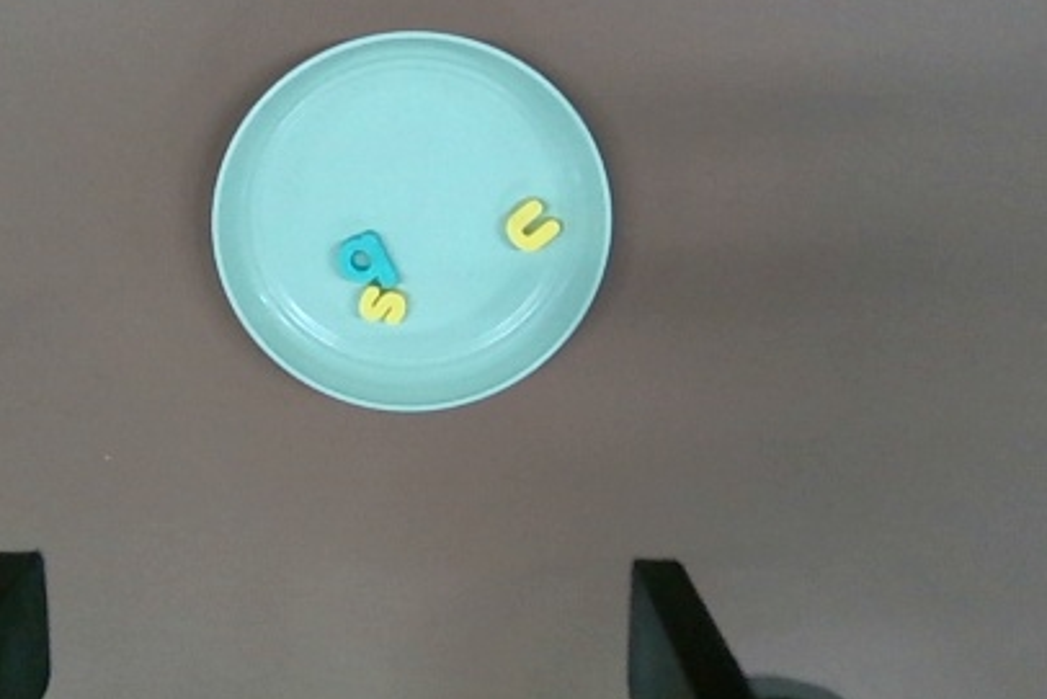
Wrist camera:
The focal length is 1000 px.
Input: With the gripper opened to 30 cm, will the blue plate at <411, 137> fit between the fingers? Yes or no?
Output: yes
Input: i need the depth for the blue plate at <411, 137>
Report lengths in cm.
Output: 50.3
